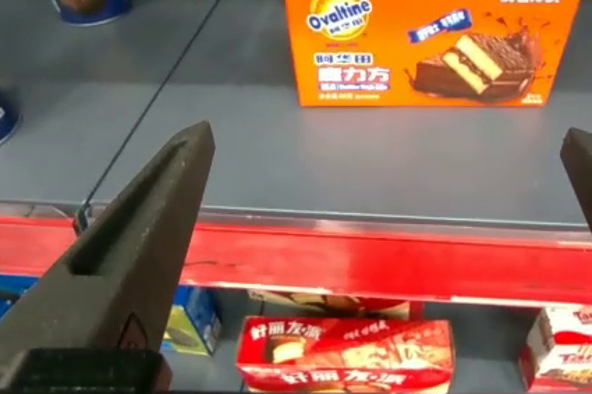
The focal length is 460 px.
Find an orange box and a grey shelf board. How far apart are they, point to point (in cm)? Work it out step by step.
Orange box: pixel (431, 27), depth ≈ 27.0 cm
Grey shelf board: pixel (458, 166), depth ≈ 27.3 cm
Offset across the image ≈ 8.5 cm
Depth offset = 27.3 - 27.0 = 0.3 cm
Distance = √(offset across the image² + depth offset²) = √(8.5² + 0.3²) = 8.5 cm
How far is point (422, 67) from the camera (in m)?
0.290
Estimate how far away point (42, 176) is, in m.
0.285
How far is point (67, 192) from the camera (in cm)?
27.4
